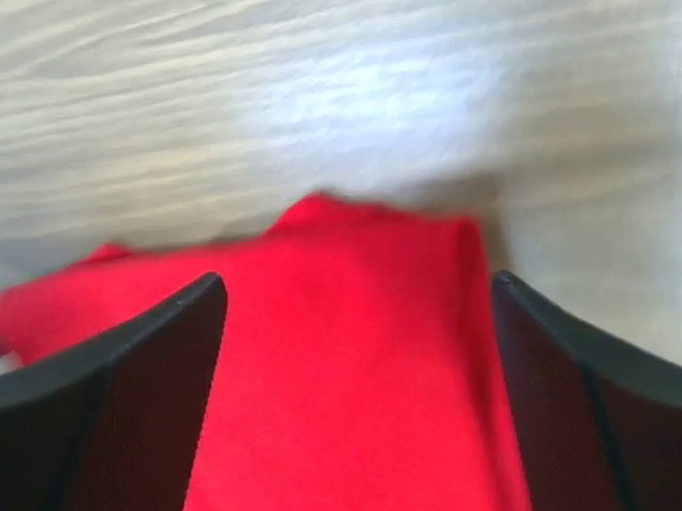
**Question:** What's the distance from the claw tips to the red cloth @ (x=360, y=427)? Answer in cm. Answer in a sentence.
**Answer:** From the end effector fingertips to the red cloth @ (x=360, y=427) it is 10.9 cm.

